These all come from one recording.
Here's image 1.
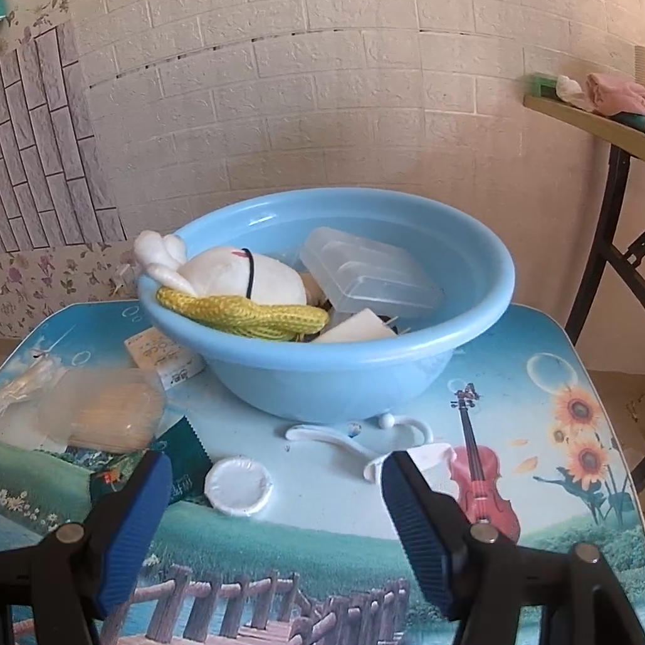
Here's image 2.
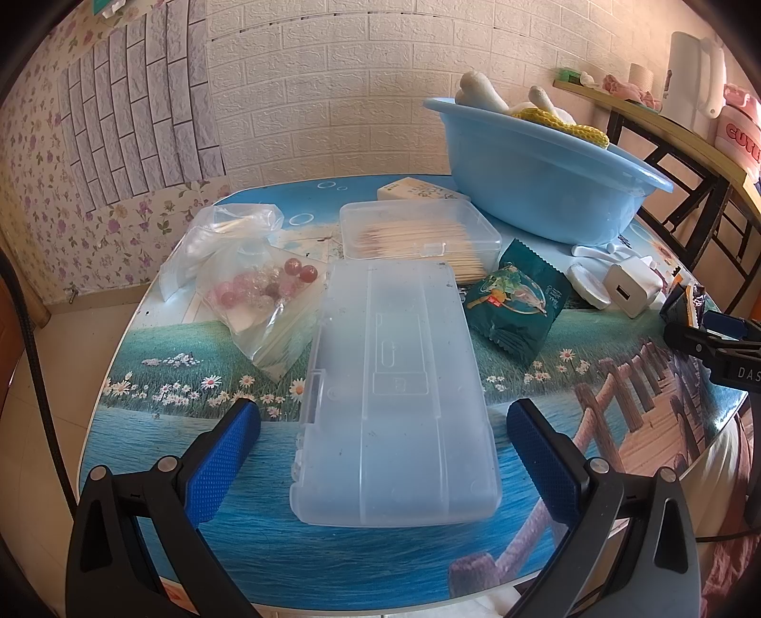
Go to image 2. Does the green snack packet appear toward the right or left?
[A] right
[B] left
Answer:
[A] right
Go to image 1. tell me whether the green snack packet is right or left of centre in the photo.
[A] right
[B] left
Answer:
[B] left
